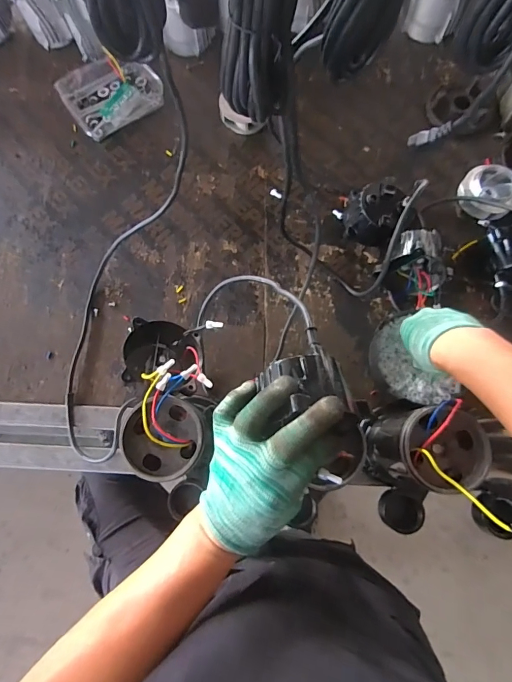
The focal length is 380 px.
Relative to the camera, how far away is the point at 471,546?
1223 millimetres

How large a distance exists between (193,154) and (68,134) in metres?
0.243

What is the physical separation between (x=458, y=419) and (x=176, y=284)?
0.469 meters

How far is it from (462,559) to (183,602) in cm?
124.5

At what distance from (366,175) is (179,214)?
0.350 m

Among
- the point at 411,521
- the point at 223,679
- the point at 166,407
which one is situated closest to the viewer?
the point at 223,679

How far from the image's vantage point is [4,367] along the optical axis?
618 millimetres

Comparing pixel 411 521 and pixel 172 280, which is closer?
pixel 411 521

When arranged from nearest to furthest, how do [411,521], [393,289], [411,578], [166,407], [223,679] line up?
[223,679], [166,407], [411,521], [393,289], [411,578]

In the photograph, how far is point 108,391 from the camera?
2.012 ft

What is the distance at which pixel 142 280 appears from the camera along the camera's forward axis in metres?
0.661

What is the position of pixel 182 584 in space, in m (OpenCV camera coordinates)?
(-0.065, 0.213, 0.332)

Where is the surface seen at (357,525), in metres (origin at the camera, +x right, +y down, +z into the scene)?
(0.345, 0.625, 1.286)

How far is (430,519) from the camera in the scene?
1245 millimetres

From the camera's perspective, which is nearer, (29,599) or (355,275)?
(355,275)

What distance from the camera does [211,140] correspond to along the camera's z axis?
0.748 metres

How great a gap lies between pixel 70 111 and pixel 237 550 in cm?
80.8

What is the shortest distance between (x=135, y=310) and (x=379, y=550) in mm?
1129

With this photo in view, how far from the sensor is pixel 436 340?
439 millimetres

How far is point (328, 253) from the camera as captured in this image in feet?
2.178

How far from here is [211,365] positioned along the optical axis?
2.032 ft

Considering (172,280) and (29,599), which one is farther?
(29,599)

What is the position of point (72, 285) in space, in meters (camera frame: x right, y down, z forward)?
(-0.317, -0.096, 0.659)
